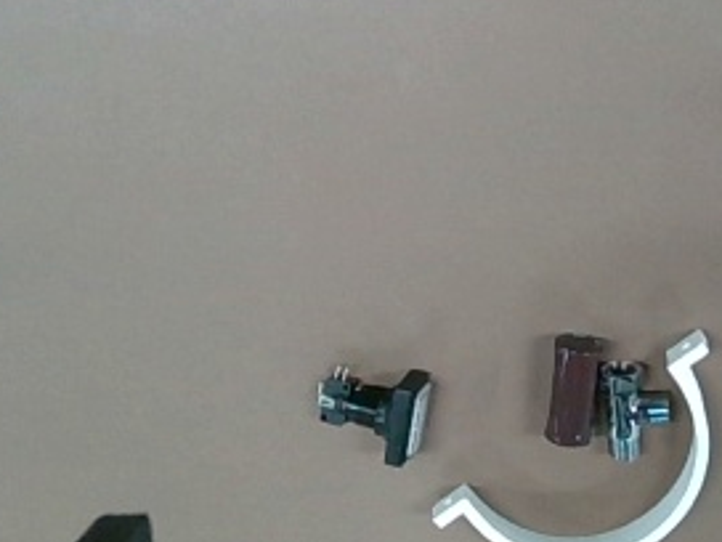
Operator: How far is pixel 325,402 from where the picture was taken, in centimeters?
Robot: 63.5 cm.
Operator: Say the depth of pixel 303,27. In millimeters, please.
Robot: I'd estimate 591 mm.
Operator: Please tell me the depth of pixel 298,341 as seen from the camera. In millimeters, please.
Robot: The depth is 645 mm.
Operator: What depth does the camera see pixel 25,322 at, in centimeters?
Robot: The camera is 67.5 cm from pixel 25,322.
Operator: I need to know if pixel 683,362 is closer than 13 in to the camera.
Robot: No.
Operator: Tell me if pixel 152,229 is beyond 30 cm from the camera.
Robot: Yes.
